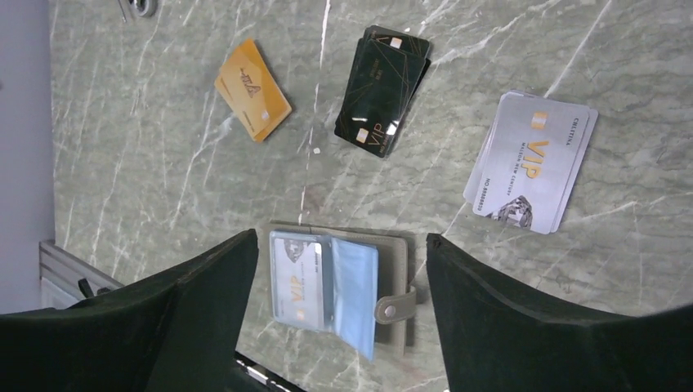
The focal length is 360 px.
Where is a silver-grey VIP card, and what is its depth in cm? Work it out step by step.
Position in the image: (540, 124)
Edges: (510, 223), (547, 99)
Apparent size = sqrt((547 - 510)**2 + (223 - 99)**2) = 129 px
Actual size ~ 8.9 cm
Distance from the camera = focal length * actual size / apparent size = 360 * 8.9 / 129 = 24.8 cm
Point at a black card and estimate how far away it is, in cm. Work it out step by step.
Position in the image: (391, 69)
Edges: (354, 144), (398, 49)
Apparent size = sqrt((398 - 354)**2 + (144 - 49)**2) = 105 px
Actual size ~ 8.5 cm
Distance from the camera = focal length * actual size / apparent size = 360 * 8.5 / 105 = 29.1 cm
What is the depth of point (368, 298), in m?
0.291
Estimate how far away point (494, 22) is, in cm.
25.4
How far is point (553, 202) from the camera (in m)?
0.245
